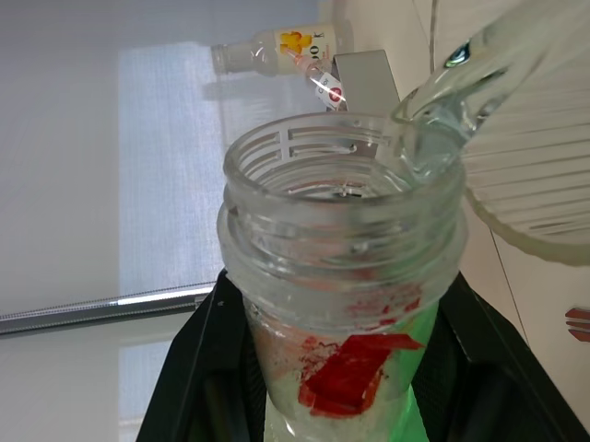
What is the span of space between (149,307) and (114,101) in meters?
0.478

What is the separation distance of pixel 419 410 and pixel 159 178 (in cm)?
81.7

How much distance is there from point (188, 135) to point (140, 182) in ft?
0.496

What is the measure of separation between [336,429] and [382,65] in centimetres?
38.3

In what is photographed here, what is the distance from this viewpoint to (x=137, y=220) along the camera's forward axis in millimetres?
789

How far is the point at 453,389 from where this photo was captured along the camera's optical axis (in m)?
0.061

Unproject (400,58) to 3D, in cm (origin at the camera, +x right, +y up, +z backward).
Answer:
(10.3, 15.7, -34.8)

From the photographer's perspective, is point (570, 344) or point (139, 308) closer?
point (570, 344)

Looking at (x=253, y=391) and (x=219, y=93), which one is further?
(x=219, y=93)

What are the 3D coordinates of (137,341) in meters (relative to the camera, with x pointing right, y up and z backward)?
(-0.321, -0.246, -0.740)

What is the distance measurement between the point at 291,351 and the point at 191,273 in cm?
75.5

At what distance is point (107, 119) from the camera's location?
827mm

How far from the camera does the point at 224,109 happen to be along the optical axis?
2.799 feet

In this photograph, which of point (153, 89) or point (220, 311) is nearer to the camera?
point (220, 311)

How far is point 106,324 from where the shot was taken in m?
0.745

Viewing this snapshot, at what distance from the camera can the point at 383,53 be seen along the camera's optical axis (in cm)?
38.6

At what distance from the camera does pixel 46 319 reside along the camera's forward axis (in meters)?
0.735

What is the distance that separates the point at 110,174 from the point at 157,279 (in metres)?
0.259

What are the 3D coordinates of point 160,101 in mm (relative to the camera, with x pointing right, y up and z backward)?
(-312, 280, -845)

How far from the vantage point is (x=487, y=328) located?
63 millimetres

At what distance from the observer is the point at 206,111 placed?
2.783ft

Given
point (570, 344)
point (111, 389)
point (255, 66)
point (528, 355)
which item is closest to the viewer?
point (528, 355)

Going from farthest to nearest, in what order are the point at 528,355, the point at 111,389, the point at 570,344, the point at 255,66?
the point at 111,389, the point at 255,66, the point at 570,344, the point at 528,355
